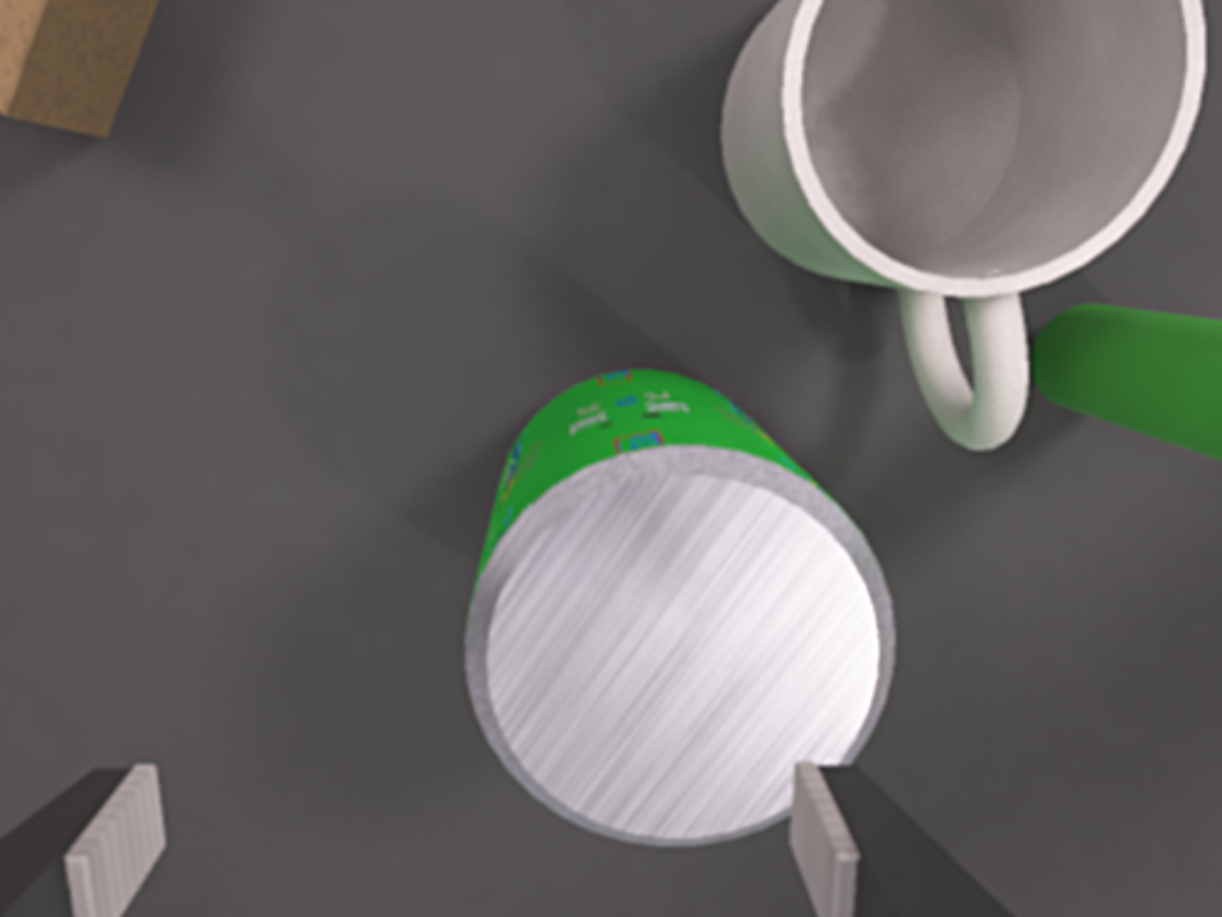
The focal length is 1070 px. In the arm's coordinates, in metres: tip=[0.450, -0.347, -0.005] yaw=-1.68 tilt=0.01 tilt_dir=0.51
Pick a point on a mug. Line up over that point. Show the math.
Mug: at (965, 129)
Going straight down, the gripper lands at: (501, 629)
Offset right in the picture ≈ 0.108 m
Offset up in the picture ≈ 0.087 m
Picture right, in the arm's axes = (cos(yaw), sin(yaw)) = (cos(-1.68), sin(-1.68)) = (-0.109, -0.994)
Picture up, in the arm's axes = (-sin(yaw), cos(yaw)) = (0.994, -0.109)
Move = offset right × picture right + offset up × picture up = 0.108 × (-0.109, -0.994) + 0.087 × (0.994, -0.109) = (0.075, -0.117) m
Goal = tip + move = (0.450, -0.347) + (0.075, -0.117) = (0.525, -0.464) m
Distance to move = √(0.075² + (-0.117)²) = 0.139 m
Lined up before the move (within 0.02 m)? 0.139 ≥ 0.02, so no
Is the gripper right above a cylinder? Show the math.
Cylinder: at (1196, 384)
Going straight down, the gripper lands at: (501, 629)
Offset right in the picture ≈ 0.131 m
Offset up in the picture ≈ 0.034 m
Picture right, in the arm's axes = (cos(yaw), sin(yaw)) = (cos(-1.68), sin(-1.68)) = (-0.109, -0.994)
Picture up, in the arm's axes = (-sin(yaw), cos(yaw)) = (0.994, -0.109)
Move = offset right × picture right + offset up × picture up = 0.131 × (-0.109, -0.994) + 0.034 × (0.994, -0.109) = (0.020, -0.134) m
Goal = tip + move = (0.450, -0.347) + (0.020, -0.134) = (0.470, -0.481) m
Distance to move = √(0.020² + (-0.134)²) = 0.135 m
Lined up (within 0.02 m)? 0.135 ≥ 0.02, so no
